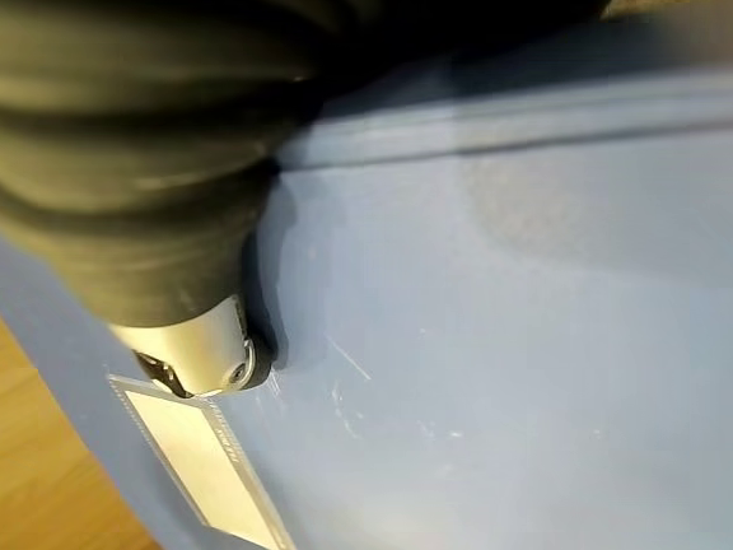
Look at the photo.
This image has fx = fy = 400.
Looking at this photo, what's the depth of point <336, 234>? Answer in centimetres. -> 7.5 centimetres
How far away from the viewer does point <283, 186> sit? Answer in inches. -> 2.8 inches
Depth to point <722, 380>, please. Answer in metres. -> 0.063 metres
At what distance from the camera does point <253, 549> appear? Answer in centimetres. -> 17.9 centimetres
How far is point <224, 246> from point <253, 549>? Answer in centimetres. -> 17.4 centimetres
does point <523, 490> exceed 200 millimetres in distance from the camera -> no
